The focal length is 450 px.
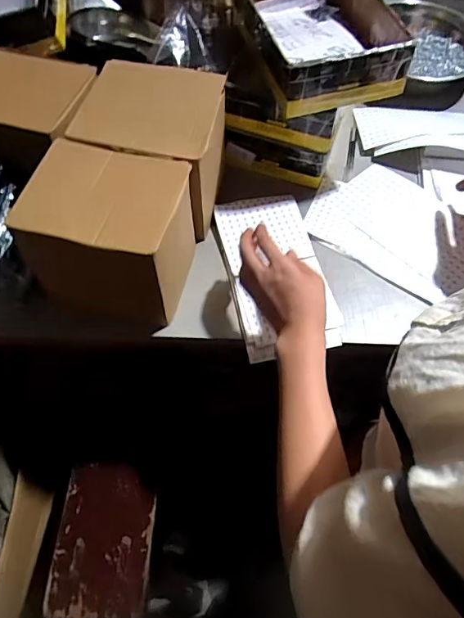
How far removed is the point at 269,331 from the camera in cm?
60.1

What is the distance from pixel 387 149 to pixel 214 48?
34.8 cm

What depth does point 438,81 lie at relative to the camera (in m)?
0.784

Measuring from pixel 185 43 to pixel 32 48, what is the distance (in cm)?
24.0

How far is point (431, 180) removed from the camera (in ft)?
2.357

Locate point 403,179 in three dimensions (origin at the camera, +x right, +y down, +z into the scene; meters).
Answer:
(0.280, -0.211, 0.723)

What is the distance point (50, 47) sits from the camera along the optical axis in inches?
26.74

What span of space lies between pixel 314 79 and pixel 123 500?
28.02 inches

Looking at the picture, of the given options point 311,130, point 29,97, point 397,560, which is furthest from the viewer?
point 29,97

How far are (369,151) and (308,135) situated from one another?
0.533 ft

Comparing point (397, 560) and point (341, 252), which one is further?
point (341, 252)

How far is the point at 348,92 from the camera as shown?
0.580m

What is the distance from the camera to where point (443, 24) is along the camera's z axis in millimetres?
856

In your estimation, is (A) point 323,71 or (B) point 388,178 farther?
(B) point 388,178

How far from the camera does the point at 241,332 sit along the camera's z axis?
1.991ft

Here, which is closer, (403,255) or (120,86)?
(120,86)

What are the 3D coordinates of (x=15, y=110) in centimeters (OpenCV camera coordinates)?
(-35.7, -33.0, 75.1)

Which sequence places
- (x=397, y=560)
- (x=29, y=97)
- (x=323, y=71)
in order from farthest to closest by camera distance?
(x=29, y=97) → (x=323, y=71) → (x=397, y=560)

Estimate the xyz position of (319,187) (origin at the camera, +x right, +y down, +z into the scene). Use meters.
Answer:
(0.142, -0.198, 0.724)

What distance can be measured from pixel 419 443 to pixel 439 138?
63.8 cm

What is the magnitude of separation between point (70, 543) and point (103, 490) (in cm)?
8.8

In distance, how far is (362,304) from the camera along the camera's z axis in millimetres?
629

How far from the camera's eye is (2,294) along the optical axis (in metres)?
0.625
